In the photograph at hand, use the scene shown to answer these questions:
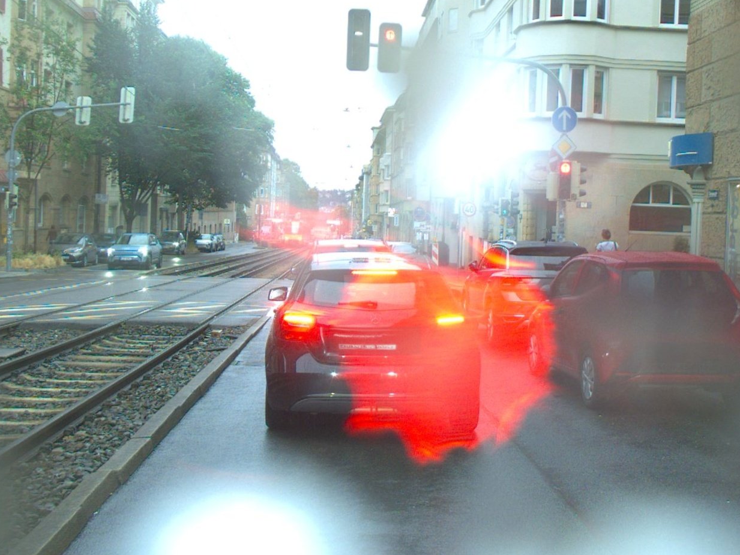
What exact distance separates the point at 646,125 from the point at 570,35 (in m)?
4.11

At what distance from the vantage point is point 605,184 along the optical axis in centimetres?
3438

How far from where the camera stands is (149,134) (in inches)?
2106

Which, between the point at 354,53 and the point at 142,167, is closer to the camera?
the point at 354,53

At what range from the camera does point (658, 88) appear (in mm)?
34572

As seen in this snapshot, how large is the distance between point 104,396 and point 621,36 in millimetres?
28915

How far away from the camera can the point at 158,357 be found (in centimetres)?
1347

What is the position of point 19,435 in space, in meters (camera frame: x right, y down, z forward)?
(-2.95, 1.26, 8.21)

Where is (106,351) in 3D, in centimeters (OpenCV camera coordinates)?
(-380, 102, 1401)

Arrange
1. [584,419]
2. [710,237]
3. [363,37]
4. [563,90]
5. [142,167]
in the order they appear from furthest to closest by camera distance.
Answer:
[142,167] > [563,90] > [363,37] > [710,237] > [584,419]

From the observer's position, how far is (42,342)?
14.6 meters

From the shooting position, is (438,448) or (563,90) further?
(563,90)

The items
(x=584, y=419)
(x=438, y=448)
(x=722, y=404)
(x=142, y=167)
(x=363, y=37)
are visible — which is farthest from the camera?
(x=142, y=167)

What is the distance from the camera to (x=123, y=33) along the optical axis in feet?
187

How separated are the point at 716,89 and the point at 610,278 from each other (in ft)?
32.8

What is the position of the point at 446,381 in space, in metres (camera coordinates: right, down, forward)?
(0.59, 0.78, 7.61)

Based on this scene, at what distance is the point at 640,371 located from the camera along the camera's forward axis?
884 cm

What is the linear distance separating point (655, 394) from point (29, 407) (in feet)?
20.1

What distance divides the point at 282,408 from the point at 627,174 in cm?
2892

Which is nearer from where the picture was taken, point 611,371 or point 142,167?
point 611,371

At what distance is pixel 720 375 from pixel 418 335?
3.23 m

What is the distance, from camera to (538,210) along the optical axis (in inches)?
1399

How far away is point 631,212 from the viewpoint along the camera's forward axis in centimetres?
3920
